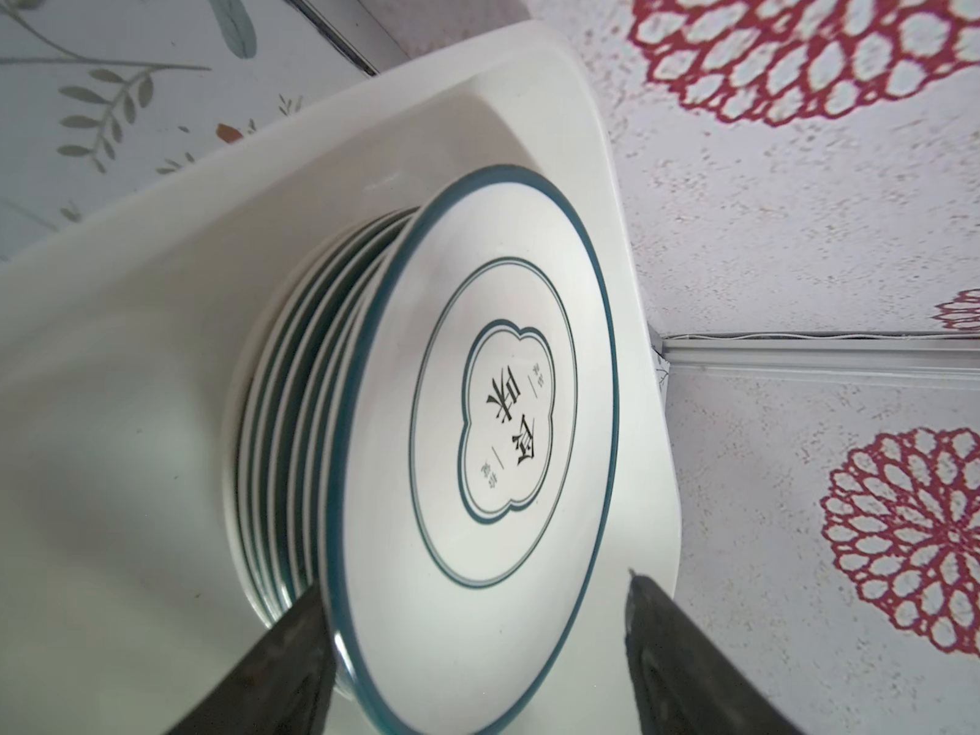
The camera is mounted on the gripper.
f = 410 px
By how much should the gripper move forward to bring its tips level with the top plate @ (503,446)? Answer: I'd say 6.8cm.
